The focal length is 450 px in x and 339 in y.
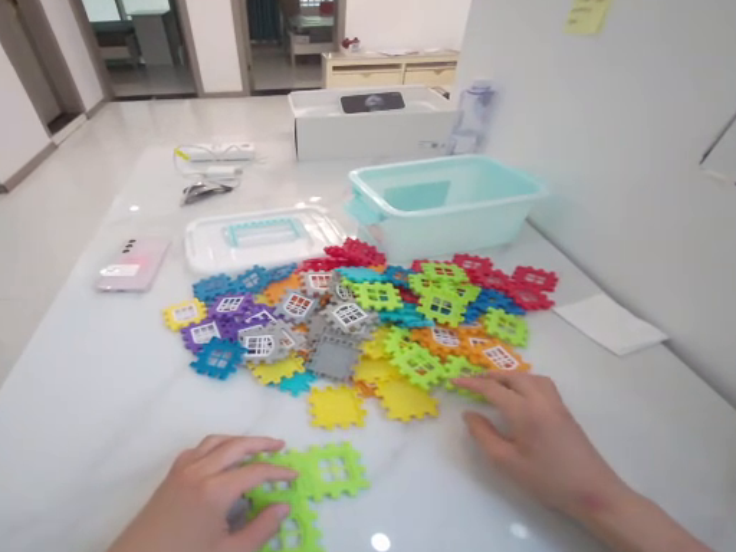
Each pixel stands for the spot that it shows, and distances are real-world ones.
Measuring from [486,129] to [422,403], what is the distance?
2.199 ft

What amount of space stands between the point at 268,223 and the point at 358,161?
1.142 ft

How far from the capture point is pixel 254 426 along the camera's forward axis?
0.416 metres

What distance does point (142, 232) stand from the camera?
0.679 meters

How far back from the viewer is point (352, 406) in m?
0.441

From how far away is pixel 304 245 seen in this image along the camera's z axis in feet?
2.153

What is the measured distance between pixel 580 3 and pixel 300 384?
2.263 ft

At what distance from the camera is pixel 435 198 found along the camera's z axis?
76.1cm

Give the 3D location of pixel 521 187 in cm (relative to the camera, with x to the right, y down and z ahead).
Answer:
(22.5, -17.7, 69.9)

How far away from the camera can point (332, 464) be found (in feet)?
1.293

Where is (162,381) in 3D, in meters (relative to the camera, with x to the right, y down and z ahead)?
(-0.215, 0.145, 0.447)

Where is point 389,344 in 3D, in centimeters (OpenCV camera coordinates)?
(2.0, 9.5, 49.1)

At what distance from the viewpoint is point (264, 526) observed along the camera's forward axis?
323 millimetres

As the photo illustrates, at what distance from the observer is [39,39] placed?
103.78 inches

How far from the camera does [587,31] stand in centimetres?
57.7

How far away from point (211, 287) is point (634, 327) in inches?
19.99

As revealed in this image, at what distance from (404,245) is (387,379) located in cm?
24.9
